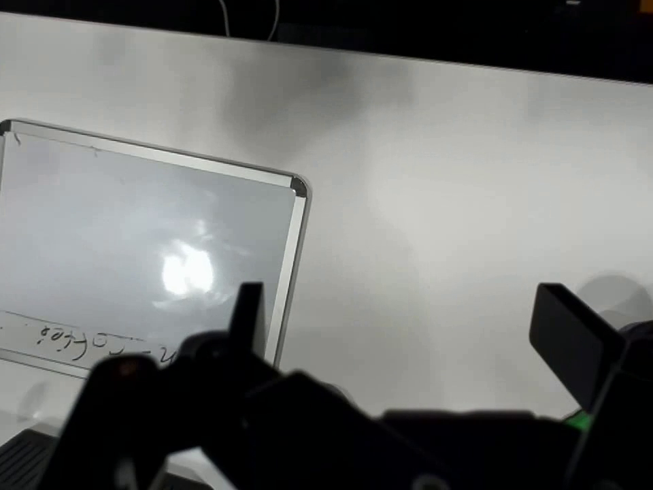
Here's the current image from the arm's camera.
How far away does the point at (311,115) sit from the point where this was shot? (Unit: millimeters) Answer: Approximately 531 mm.
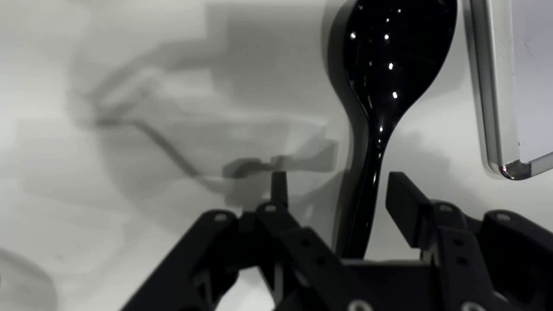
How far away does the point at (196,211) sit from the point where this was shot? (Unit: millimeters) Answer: Approximately 196 mm.
